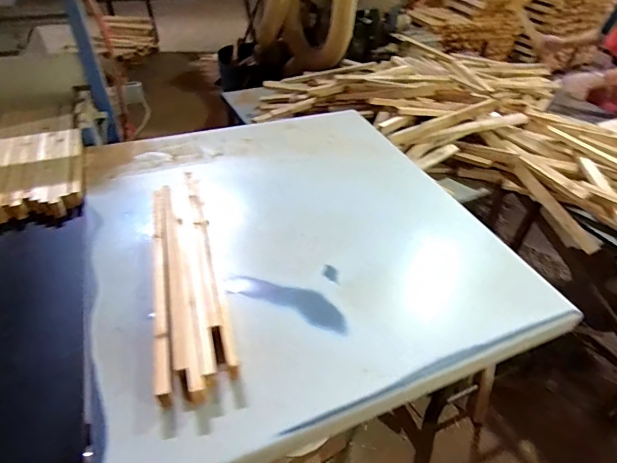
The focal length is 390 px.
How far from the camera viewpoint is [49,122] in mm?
1191

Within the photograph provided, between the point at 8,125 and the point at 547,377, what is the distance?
7.056 ft

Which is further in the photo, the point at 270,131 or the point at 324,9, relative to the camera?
the point at 324,9

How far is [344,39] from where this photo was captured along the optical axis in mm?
2218

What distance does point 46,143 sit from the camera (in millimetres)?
1037

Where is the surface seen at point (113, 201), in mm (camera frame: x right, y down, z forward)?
(-468, -73, 940)

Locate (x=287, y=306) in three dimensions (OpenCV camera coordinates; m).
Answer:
(-0.039, 0.136, 0.709)

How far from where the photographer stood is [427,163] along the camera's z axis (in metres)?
1.449

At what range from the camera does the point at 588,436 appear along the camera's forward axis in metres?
1.507

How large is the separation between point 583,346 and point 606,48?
160.9 cm

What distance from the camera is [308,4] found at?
8.163 ft

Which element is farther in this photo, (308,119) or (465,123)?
(465,123)

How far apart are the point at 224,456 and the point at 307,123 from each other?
3.173 ft

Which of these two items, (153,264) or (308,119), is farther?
(308,119)

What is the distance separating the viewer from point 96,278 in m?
0.775

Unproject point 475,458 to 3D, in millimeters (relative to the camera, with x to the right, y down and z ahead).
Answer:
(573, 781, 1342)

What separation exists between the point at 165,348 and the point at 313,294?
272mm

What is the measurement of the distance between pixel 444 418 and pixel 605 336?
0.709m

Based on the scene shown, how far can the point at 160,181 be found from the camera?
0.986 metres

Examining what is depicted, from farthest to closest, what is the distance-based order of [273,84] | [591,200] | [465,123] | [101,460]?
[273,84], [465,123], [591,200], [101,460]

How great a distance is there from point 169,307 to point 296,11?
2.301 m

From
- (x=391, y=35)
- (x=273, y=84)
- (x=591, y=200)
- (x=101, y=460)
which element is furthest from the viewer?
(x=391, y=35)

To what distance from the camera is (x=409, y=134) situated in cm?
146.3
